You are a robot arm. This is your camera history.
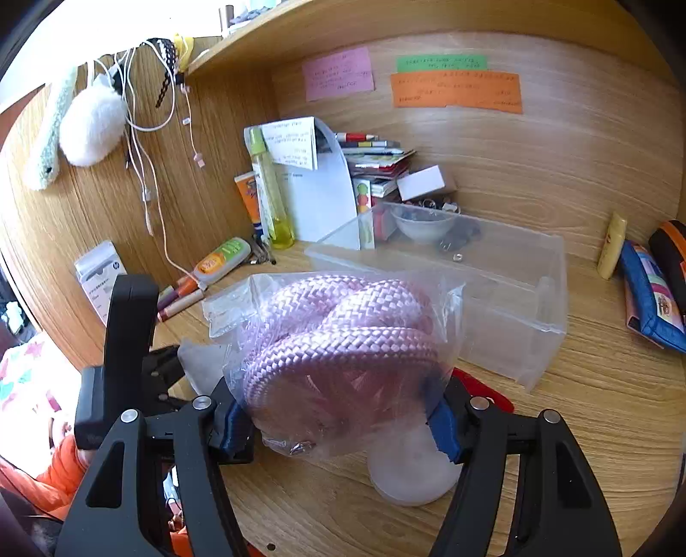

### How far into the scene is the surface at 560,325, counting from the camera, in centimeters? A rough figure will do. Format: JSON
{"answer_cm": 14}

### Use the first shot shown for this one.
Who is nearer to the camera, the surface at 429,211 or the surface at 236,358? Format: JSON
{"answer": "surface at 236,358"}

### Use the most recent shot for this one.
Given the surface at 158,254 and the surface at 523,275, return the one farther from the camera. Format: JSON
{"answer": "surface at 158,254"}

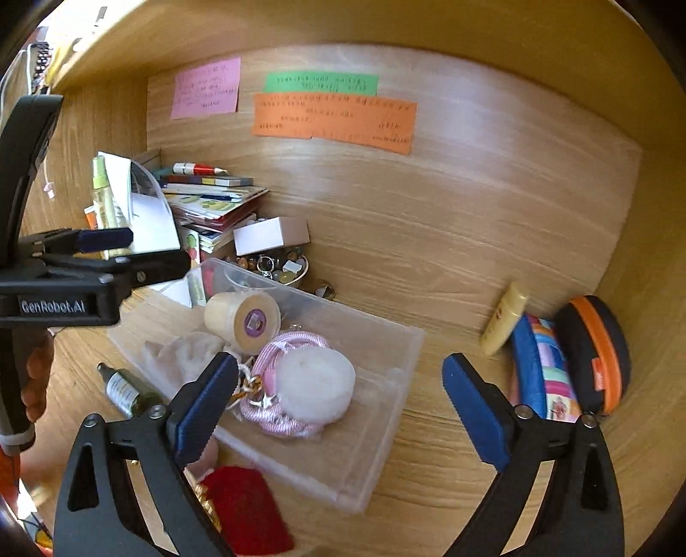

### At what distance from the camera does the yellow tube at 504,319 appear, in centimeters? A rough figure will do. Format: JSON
{"answer_cm": 28}

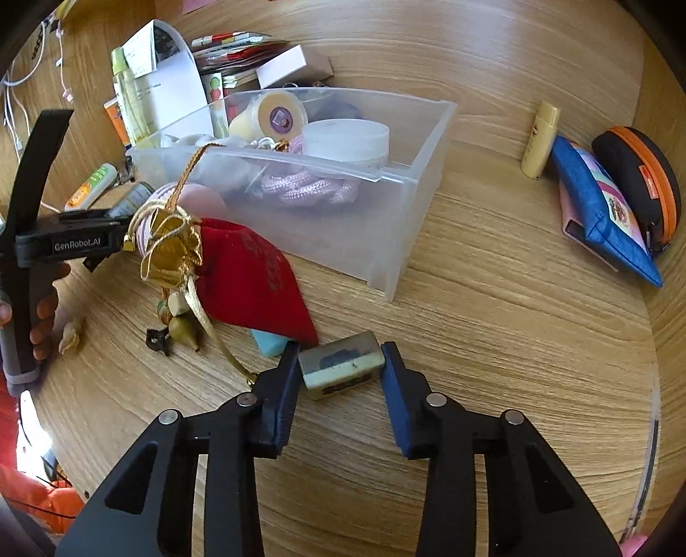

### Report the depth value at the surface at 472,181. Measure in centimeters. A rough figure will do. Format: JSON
{"answer_cm": 23}

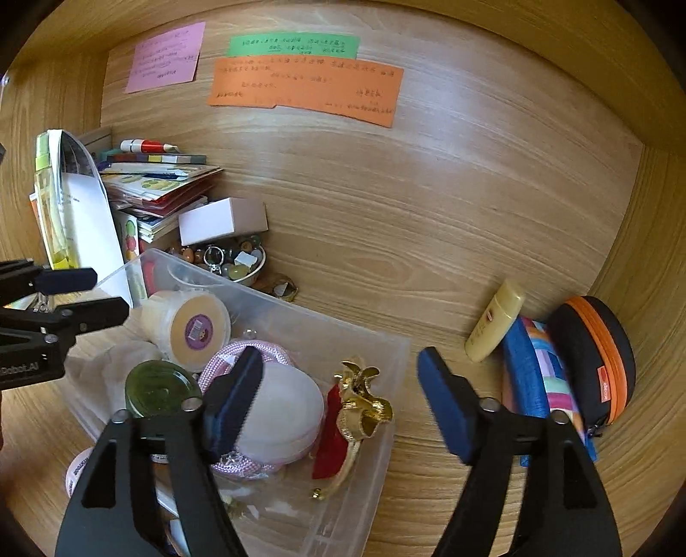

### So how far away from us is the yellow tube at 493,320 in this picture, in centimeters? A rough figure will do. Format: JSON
{"answer_cm": 25}

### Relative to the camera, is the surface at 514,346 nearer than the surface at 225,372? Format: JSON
{"answer": false}

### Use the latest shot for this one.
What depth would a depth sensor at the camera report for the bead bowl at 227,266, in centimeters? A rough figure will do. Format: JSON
{"answer_cm": 25}

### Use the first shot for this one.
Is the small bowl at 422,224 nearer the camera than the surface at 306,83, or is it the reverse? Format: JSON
{"answer": "small bowl at 422,224"}

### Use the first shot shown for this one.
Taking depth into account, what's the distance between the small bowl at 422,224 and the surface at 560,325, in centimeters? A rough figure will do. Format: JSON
{"answer_cm": 24}

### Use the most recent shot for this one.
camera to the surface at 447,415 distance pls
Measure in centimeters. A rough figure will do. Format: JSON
{"answer_cm": 8}

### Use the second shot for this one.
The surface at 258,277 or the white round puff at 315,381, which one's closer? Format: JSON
{"answer": "white round puff at 315,381"}

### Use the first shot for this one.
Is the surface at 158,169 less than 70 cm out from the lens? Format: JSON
{"answer": true}

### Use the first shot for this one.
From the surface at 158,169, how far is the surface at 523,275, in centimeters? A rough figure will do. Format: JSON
{"answer_cm": 55}

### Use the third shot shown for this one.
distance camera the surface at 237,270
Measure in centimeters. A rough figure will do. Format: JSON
{"answer_cm": 10}

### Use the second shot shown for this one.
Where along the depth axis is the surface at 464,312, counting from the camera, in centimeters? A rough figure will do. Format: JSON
{"answer_cm": 35}

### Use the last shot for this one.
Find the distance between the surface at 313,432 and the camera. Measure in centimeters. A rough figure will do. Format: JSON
{"answer_cm": 14}

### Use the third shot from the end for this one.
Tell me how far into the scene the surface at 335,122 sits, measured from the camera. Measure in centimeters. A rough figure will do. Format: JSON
{"answer_cm": 27}

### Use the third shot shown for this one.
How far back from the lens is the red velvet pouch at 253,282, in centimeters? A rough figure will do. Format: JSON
{"answer_cm": 11}

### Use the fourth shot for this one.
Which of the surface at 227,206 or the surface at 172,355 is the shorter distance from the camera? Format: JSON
{"answer": "surface at 172,355"}

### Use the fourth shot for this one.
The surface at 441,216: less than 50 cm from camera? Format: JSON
{"answer": true}

